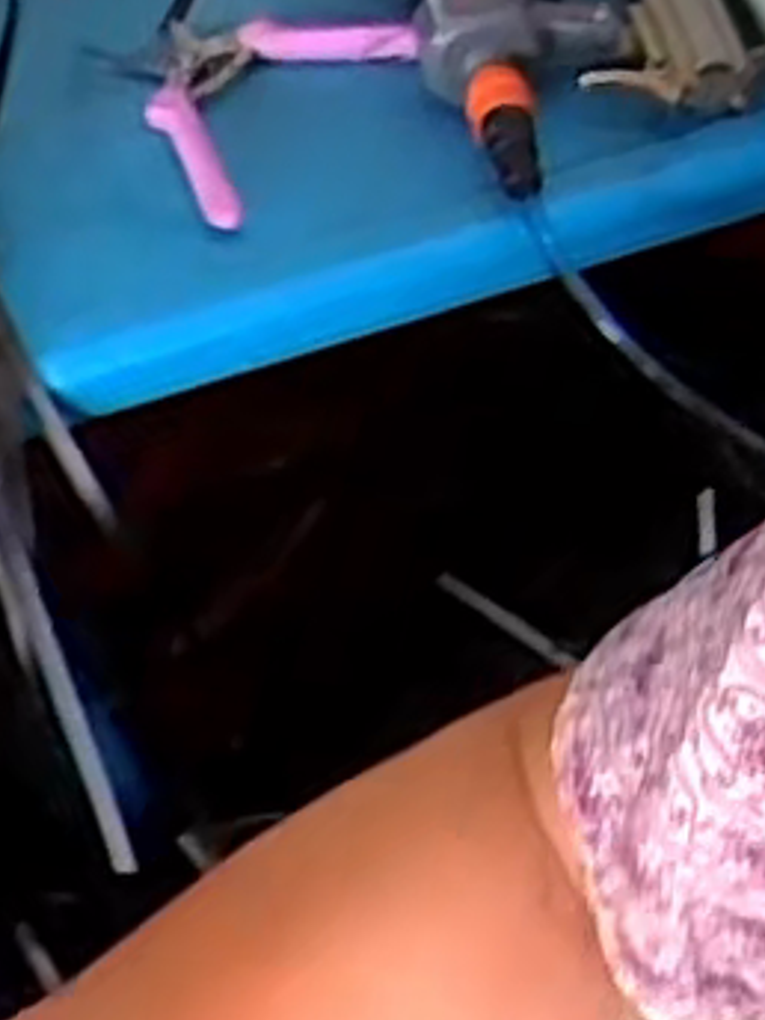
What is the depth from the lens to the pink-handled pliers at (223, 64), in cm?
77.0
